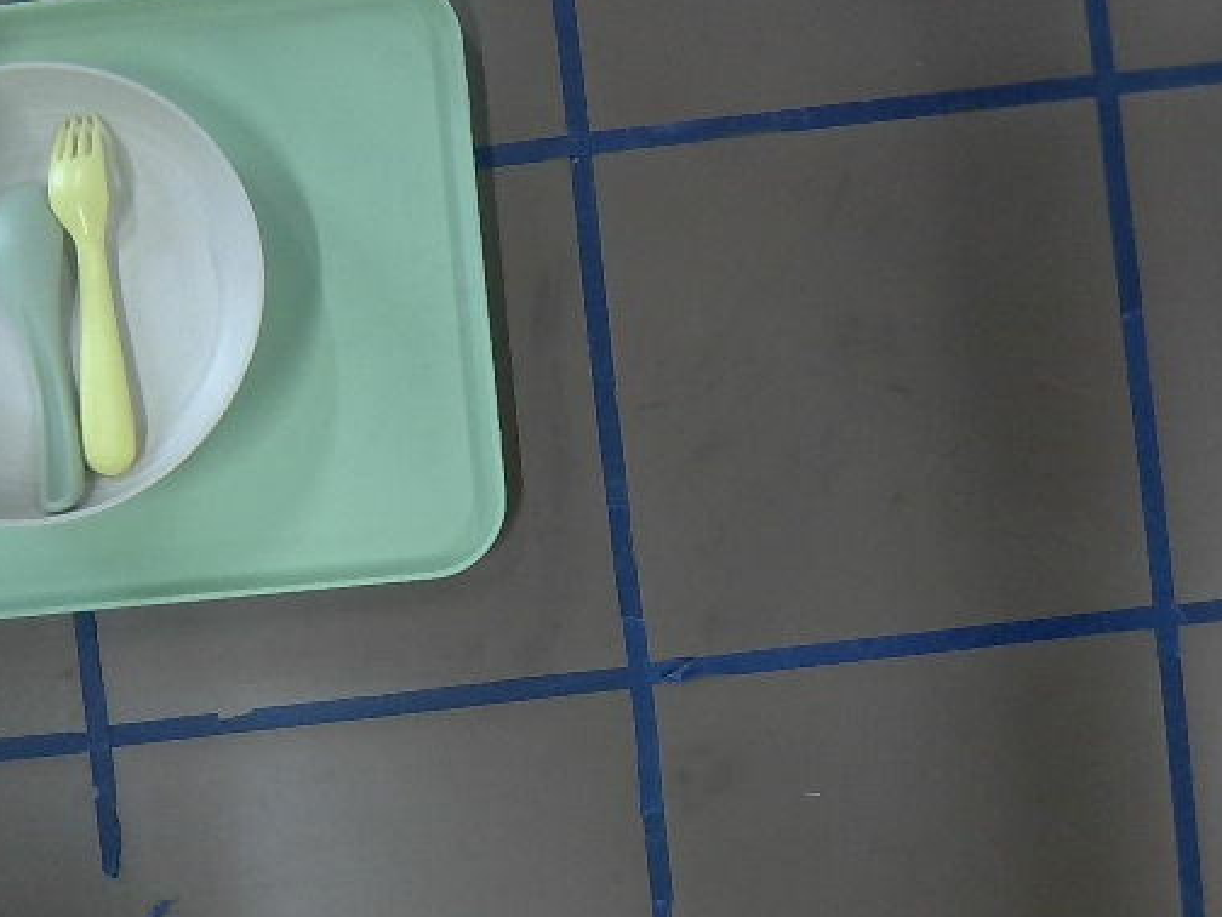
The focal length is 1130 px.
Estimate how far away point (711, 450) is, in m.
0.504
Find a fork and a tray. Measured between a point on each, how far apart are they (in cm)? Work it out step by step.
Fork: pixel (78, 173), depth: about 48.9 cm
Tray: pixel (350, 466), depth: about 50.3 cm
Difference across the image: about 17.2 cm
Depth difference = 50.3 - 48.9 = 1.4 cm
Distance = sqrt(difference across the image^2 + depth difference^2) = sqrt(17.2^2 + 1.4^2) = 17.3 cm
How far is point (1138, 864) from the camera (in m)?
0.510
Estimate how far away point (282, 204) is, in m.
0.500
